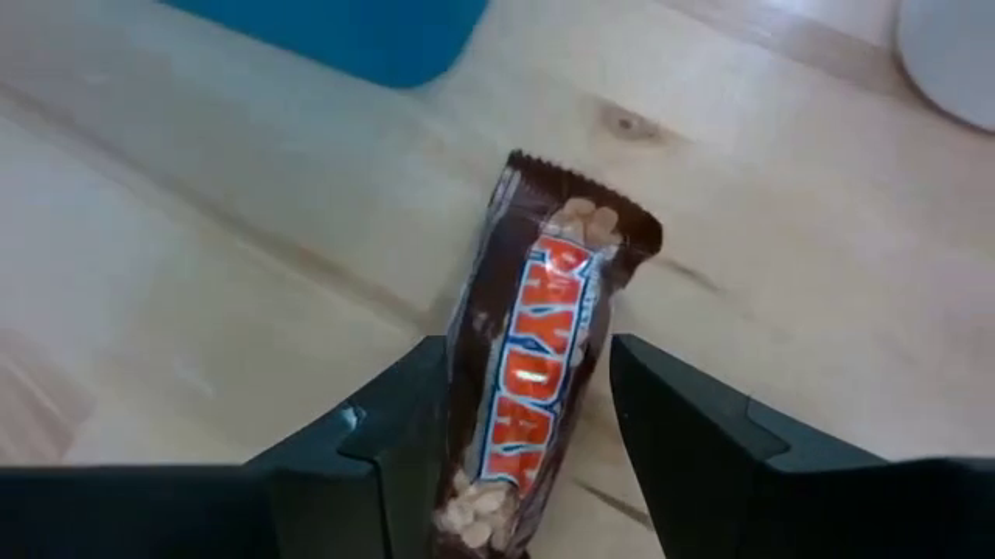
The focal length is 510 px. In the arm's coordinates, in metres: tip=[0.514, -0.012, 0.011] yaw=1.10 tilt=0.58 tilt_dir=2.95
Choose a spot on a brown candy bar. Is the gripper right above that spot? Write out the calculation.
Brown candy bar: at (568, 241)
Going straight down, the gripper lands at: (544, 364)
Gap right in the picture: about 0.006 m
Gap up in the picture: about 0.024 m
Picture right, in the arm's axes = (cos(yaw), sin(yaw)) = (cos(1.10), sin(1.10)) = (0.454, 0.891)
Picture up, in the arm's axes = (-sin(yaw), cos(yaw)) = (-0.891, 0.454)
Move = gap right * picture right + gap up * picture up = 0.006 * (0.454, 0.891) + 0.024 * (-0.891, 0.454) = (-0.019, 0.016) m
Target = tip + move = (0.514, -0.012) + (-0.019, 0.016) = (0.495, 0.004) m
Length of the move = sqrt((-0.019)^2 + 0.016^2) = 0.025 m
Lined up (within 0.02 m)? 0.025 >= 0.02, so no
